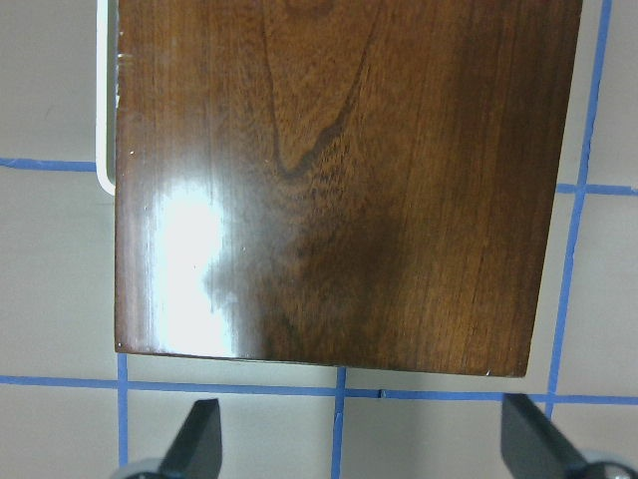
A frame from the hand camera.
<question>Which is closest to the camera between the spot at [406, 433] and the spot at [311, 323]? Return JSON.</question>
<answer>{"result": "spot at [311, 323]"}</answer>
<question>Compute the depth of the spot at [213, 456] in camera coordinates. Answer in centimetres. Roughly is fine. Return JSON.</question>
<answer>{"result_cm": 14}</answer>
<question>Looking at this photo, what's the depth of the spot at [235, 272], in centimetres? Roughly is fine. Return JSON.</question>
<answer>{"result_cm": 28}</answer>
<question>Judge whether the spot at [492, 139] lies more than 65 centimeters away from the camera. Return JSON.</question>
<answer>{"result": false}</answer>
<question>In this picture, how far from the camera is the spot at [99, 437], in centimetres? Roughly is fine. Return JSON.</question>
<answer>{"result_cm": 52}</answer>
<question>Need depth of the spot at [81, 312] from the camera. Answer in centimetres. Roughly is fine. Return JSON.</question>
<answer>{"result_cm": 49}</answer>
